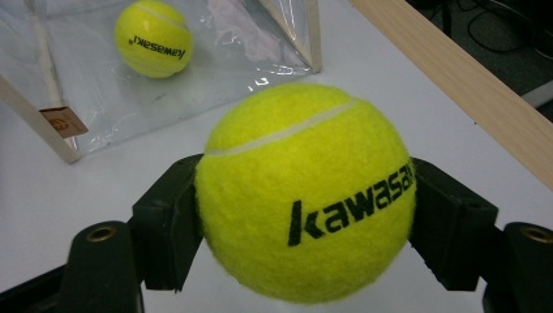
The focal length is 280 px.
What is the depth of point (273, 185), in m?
0.067
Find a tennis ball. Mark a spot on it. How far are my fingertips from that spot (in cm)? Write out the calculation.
Where the fingertips would meet: pixel (298, 178), depth ≈ 11.2 cm
Tennis ball: pixel (305, 185), depth ≈ 6.6 cm
Ahead = object depth - fingertip depth = 6.6 - 11.2 = -4.6 cm
Right of the fingertips ≈ -0.2 cm
Down from the fingertips ≈ -0.2 cm
Total distance = √(ahead² + right² + down²) = √((-4.6)² + (-0.2)² + (-0.2)²) = 4.6 cm
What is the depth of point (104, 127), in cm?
25.4
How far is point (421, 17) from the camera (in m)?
0.377
